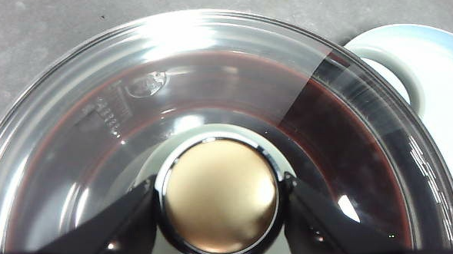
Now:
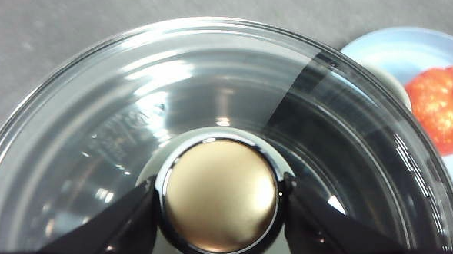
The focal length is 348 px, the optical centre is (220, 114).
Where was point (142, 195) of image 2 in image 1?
on the gripper
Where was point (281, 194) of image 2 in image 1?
moved
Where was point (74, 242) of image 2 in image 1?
on the gripper
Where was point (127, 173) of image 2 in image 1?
[123, 144]
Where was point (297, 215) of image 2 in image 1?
on the gripper
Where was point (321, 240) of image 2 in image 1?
on the gripper
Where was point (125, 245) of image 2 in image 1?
on the gripper
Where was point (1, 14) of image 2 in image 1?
out of view
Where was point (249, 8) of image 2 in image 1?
out of view
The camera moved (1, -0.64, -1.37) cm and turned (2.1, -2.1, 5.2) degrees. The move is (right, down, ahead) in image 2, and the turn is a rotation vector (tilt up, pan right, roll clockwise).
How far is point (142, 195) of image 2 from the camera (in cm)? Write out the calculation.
Same point in image 1: it moves with the camera, so can't triangulate
Depth by eye ≈ 11.1 cm
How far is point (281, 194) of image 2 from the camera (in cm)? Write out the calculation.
Same point in image 1: it moved, so can't triangulate
Depth by eye ≈ 11.9 cm
